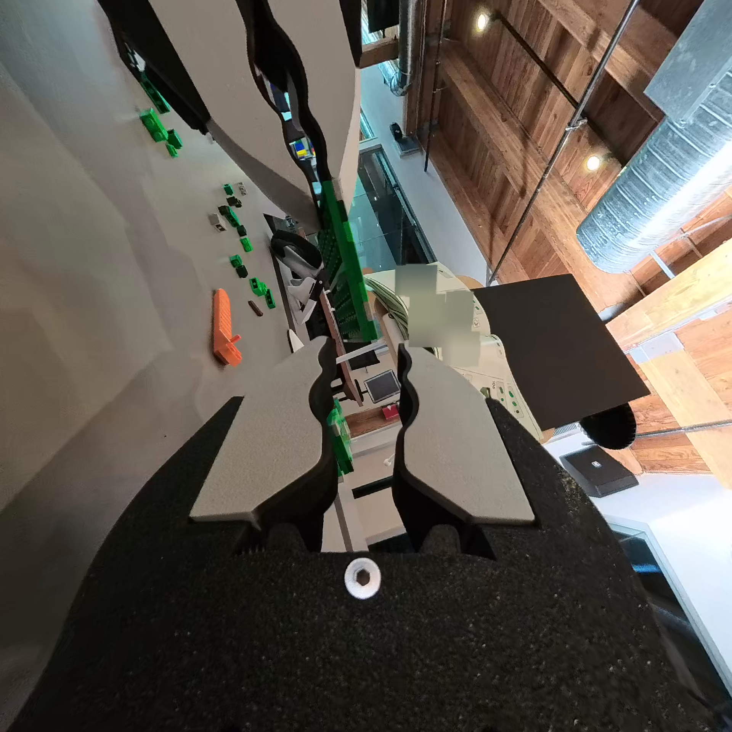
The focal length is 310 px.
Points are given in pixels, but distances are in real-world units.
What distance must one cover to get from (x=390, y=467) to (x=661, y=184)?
329.9 cm

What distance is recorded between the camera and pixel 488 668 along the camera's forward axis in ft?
0.134

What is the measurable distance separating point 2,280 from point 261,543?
0.340ft

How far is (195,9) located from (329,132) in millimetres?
53

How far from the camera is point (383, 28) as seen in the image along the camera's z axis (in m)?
4.188

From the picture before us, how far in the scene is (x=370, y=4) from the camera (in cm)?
395.2

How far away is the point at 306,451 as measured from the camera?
75 millimetres

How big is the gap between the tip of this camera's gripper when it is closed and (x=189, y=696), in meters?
0.119

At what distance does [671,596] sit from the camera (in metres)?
2.889

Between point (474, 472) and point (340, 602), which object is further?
point (474, 472)

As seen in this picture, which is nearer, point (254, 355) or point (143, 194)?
point (143, 194)

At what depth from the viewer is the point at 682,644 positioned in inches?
113.77

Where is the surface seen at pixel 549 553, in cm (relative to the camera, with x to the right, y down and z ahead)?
(3.4, 3.4, 5.6)

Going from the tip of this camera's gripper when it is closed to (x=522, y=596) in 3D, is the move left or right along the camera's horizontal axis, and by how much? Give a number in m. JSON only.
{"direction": "right", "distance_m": 0.024}

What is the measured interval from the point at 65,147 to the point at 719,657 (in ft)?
11.745

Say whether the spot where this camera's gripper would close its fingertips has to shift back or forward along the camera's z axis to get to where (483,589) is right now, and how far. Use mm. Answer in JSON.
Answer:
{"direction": "back", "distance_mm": 95}

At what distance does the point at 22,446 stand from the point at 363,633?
96 mm

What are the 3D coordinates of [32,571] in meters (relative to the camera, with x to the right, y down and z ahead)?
(-0.078, 0.048, 0.072)

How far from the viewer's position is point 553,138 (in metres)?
3.178

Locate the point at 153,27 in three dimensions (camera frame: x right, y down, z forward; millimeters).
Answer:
(-69, -111, 100)

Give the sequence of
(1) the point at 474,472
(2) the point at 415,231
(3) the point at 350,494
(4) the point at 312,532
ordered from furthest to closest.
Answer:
(2) the point at 415,231 > (3) the point at 350,494 > (4) the point at 312,532 > (1) the point at 474,472

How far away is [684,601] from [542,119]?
4363 millimetres

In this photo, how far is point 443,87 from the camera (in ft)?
14.553

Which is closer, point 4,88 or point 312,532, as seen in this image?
point 4,88

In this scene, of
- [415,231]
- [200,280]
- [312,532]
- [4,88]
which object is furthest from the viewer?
[415,231]

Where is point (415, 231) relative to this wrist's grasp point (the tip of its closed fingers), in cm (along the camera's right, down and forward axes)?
(80.0, -214.6, 479.7)

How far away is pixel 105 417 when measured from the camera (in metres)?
0.105
